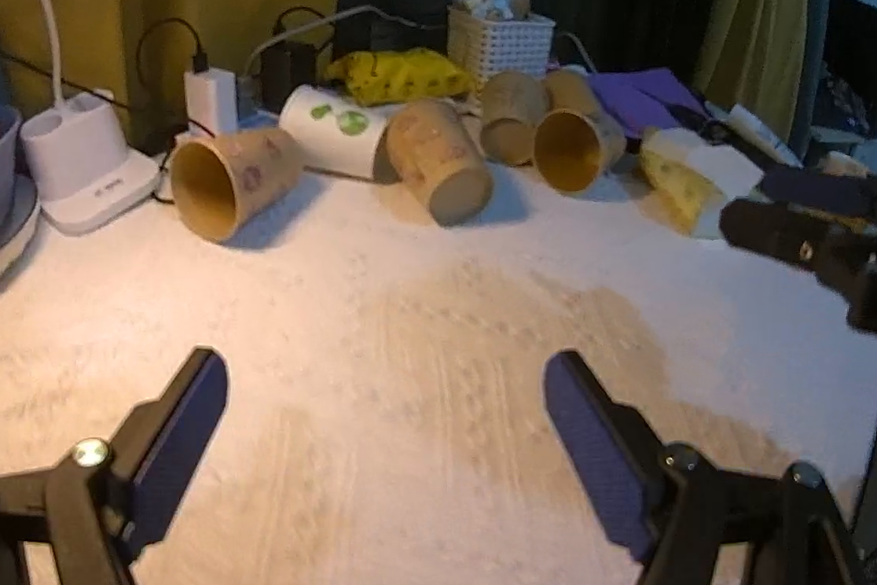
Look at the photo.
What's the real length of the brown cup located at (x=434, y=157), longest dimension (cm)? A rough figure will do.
10 cm.
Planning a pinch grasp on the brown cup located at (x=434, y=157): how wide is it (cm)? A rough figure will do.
6 cm.
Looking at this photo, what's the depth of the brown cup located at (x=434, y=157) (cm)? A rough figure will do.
33 cm.
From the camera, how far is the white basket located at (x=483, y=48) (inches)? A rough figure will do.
19 in.
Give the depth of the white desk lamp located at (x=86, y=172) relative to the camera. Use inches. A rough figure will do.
13 in.
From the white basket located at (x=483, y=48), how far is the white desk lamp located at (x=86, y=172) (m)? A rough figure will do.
0.41 m.
